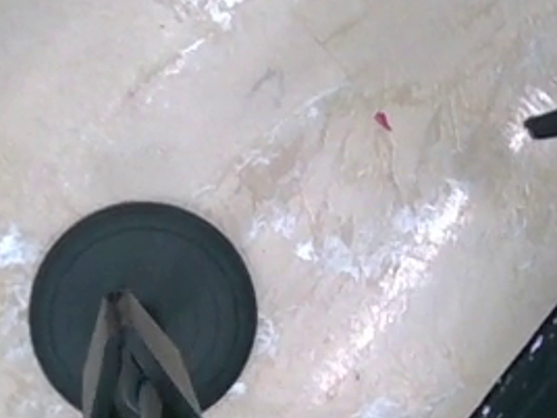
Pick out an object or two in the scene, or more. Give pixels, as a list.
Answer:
- spring clip [129,396]

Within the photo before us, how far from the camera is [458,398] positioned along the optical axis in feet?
1.520

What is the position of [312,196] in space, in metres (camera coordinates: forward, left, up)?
(0.445, -0.016, 0.005)

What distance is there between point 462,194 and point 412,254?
0.039m

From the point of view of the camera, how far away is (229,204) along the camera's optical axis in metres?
0.438

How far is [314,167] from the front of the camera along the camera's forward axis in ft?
1.460

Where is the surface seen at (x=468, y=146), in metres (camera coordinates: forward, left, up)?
(0.458, -0.094, 0.030)

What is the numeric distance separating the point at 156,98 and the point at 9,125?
7.1cm

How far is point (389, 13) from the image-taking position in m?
0.448

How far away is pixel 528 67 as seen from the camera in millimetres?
461

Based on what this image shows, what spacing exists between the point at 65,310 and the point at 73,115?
93 millimetres

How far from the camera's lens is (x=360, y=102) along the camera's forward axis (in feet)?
1.468

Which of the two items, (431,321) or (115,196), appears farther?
(431,321)

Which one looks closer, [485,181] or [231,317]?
[231,317]

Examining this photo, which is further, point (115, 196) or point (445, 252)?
point (445, 252)

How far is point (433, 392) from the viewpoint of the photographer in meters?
0.461

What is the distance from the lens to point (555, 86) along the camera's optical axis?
464 millimetres

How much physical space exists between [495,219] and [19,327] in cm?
24.4
